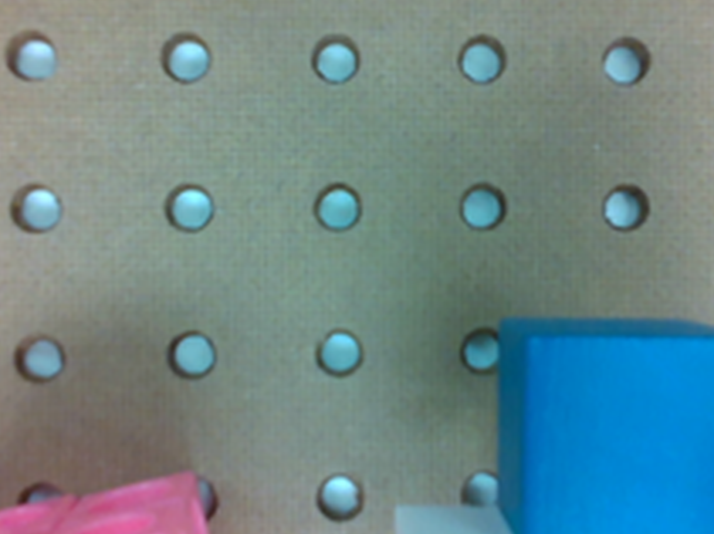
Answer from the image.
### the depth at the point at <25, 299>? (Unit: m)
0.173 m

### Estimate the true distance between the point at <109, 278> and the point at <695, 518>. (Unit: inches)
3.9 in

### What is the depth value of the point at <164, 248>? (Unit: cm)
17.4 cm

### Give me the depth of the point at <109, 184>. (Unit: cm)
17.3 cm

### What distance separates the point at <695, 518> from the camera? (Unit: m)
0.130 m

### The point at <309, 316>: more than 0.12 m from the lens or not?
Yep

